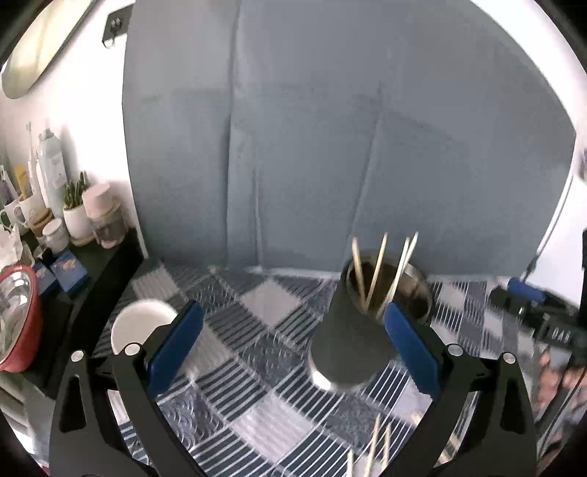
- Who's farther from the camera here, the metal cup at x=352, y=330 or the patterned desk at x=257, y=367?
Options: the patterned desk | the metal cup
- the patterned desk
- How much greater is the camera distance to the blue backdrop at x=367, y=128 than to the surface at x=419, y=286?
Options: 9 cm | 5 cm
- 5 cm
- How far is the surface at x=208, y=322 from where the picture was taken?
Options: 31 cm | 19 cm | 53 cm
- 31 cm
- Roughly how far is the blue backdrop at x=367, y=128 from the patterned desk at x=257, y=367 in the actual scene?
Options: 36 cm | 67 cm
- 36 cm
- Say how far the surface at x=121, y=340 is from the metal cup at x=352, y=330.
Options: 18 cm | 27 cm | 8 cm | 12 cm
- 27 cm
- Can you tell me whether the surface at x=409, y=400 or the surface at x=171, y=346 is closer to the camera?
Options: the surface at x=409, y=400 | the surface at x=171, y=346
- the surface at x=171, y=346
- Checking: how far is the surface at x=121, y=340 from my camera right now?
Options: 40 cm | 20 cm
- 20 cm
